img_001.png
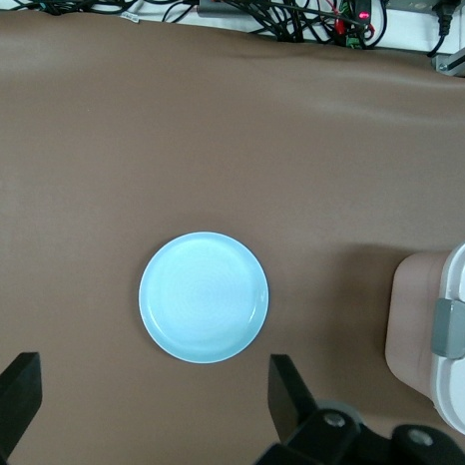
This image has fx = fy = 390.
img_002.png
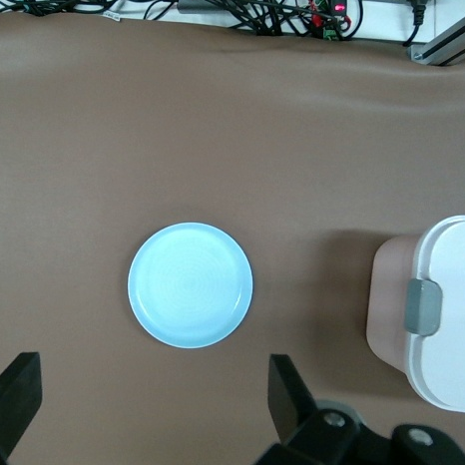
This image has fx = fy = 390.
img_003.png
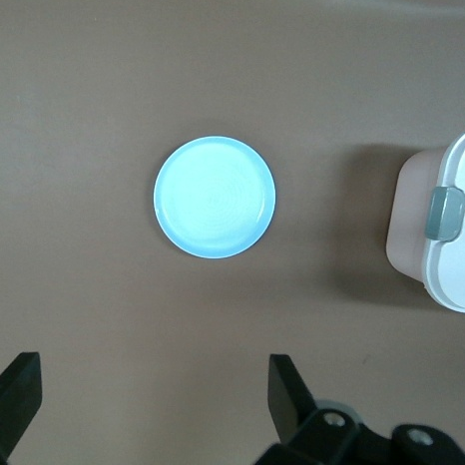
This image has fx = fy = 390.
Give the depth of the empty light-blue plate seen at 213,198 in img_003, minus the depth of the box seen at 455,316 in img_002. 14.3 centimeters.
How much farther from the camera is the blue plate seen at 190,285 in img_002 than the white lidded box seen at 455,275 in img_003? 11.6 centimeters.
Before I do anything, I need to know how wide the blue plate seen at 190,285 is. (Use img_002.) 18.7 centimeters.
